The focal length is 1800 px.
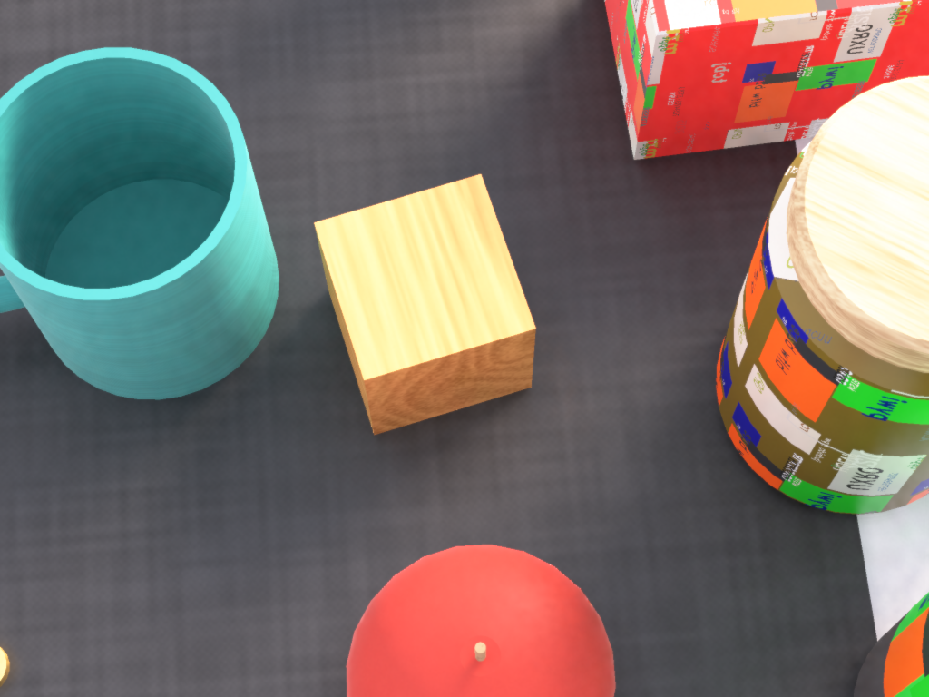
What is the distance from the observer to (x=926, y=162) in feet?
1.304

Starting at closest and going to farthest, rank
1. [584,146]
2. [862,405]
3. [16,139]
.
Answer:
[862,405]
[16,139]
[584,146]

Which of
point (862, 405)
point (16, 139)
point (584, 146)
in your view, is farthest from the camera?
point (584, 146)

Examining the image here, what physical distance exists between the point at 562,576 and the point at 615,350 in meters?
0.090

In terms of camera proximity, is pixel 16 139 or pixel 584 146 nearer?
pixel 16 139

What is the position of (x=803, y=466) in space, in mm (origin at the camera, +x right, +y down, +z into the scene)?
(88, 30, 468)

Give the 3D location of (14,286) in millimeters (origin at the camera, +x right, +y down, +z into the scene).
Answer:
(-116, -16, 464)

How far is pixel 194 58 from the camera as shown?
0.550 m

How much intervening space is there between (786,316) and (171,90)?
0.175 meters

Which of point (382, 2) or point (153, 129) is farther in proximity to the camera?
point (382, 2)

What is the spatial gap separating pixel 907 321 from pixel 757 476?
4.94 inches

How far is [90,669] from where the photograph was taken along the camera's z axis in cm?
48.5

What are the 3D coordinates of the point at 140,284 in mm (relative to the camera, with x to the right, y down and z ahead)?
(-79, -16, 442)

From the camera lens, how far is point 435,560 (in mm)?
445

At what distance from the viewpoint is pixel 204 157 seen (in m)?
0.508

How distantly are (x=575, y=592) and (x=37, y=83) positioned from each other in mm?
188

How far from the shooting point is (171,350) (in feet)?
1.574

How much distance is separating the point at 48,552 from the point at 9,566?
1.1 cm

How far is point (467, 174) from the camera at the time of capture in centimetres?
53.5

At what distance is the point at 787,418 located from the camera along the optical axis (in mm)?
450

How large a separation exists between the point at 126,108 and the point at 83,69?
25 mm

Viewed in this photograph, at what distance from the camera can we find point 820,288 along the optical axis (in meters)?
0.391

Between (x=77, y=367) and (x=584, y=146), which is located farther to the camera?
(x=584, y=146)
